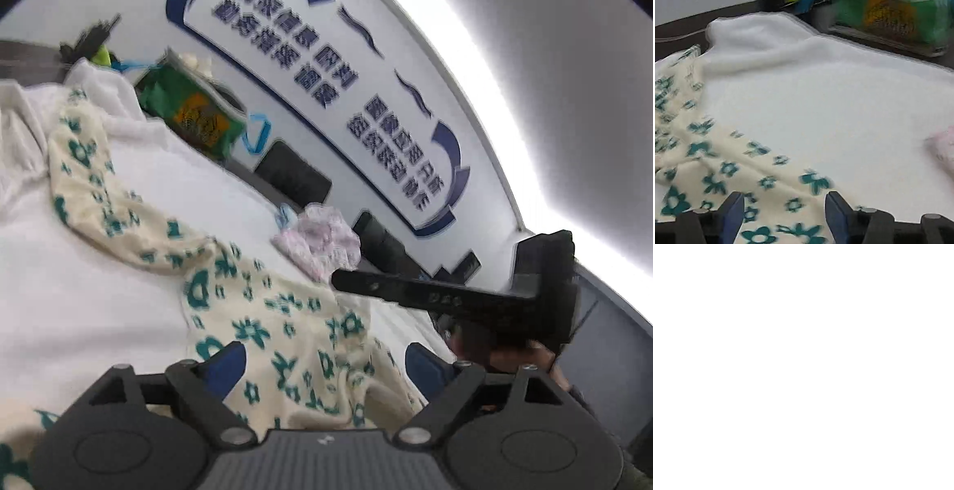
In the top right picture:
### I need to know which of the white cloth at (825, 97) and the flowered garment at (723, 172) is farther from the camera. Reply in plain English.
For the white cloth at (825, 97) versus the flowered garment at (723, 172), the deeper object is the white cloth.

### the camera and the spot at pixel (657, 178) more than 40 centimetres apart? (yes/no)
No.

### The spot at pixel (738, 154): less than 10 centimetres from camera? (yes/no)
No.

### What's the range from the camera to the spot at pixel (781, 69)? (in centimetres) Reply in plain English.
The spot at pixel (781, 69) lies at roughly 46.3 centimetres from the camera.

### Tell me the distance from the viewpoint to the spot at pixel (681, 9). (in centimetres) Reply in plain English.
Looking through the camera, the spot at pixel (681, 9) is about 196.6 centimetres away.

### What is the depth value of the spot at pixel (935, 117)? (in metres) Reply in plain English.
The camera is separated from the spot at pixel (935, 117) by 0.360 metres.

